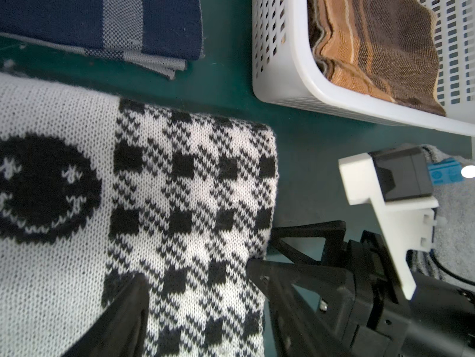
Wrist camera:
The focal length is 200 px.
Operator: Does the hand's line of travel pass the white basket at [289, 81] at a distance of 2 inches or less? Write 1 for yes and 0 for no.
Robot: 0
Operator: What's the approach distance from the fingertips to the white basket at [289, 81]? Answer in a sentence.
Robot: The fingertips would draw even with the white basket at [289, 81] after a forward move of 0.111 metres.
